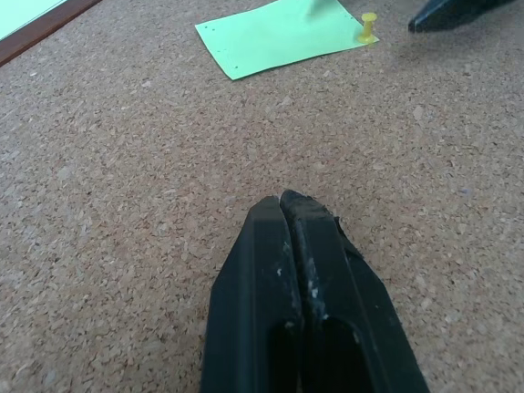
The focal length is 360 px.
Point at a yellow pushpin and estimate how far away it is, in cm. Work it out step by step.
Position in the image: (366, 37)
Opposite edges: (366, 43), (367, 13)
Size in the image = √((367 - 366)² + (43 - 13)²) = 30 px
Real size ≈ 1.3 cm
Depth = focal length · real size / size in the image = 360 · 1.3 / 30 = 15.6 cm
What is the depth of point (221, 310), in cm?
6.3
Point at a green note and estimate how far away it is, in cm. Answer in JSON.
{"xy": [300, 27], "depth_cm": 17.9}
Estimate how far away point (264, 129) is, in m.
0.13
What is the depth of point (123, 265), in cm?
10.0
